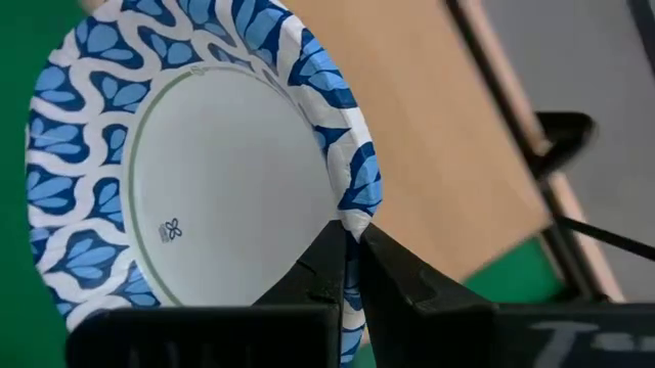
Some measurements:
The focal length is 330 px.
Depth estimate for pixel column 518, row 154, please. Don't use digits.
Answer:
Twenty-seven centimetres.
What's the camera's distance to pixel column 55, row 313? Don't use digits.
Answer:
Twenty-seven centimetres.
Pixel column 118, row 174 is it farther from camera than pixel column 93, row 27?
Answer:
Yes.
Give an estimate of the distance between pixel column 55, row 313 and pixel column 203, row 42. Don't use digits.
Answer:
Twenty-eight centimetres.
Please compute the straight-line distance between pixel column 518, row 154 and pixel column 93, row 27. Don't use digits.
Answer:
Twenty-eight centimetres.
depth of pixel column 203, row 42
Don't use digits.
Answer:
Twelve centimetres.
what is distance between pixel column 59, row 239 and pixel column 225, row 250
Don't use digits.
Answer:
Seven centimetres.
